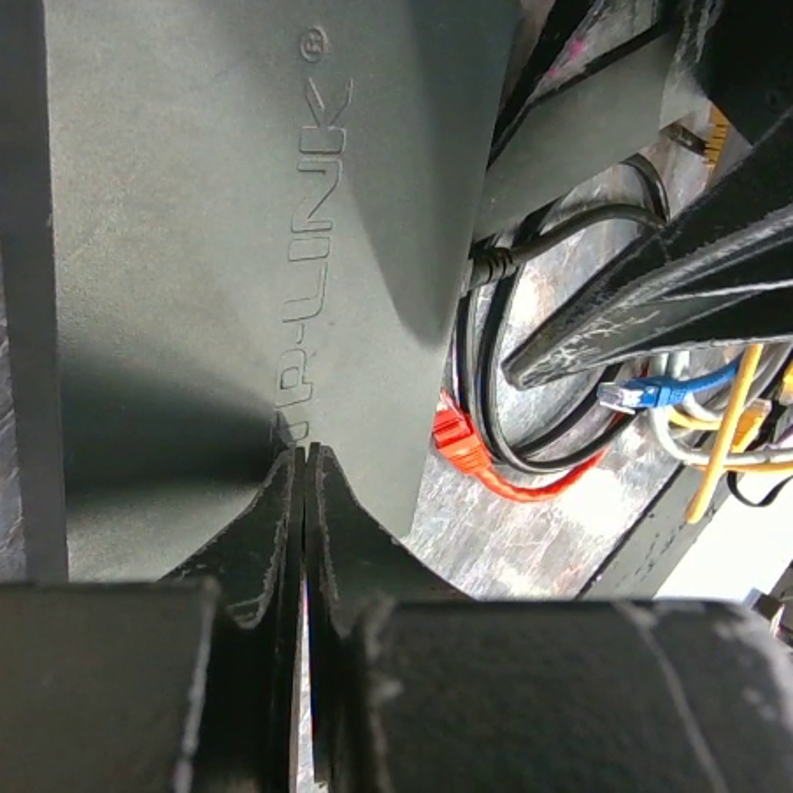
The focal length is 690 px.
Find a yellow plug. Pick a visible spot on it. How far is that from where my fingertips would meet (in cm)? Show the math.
Where the fingertips would meet: pixel (303, 460), depth ~ 14.9 cm
Yellow plug: pixel (760, 414), depth ~ 42.6 cm
Forward = object depth - fingertip depth = 42.6 - 14.9 = 27.7 cm
Right of the fingertips ~ 28.3 cm
Down from the fingertips ~ 0.7 cm
Distance = sqrt(forward**2 + right**2 + down**2) = sqrt(27.7**2 + 28.3**2 + 0.7**2) = 39.6 cm
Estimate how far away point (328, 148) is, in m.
0.12
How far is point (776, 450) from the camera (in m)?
0.45
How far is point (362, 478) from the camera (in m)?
0.17
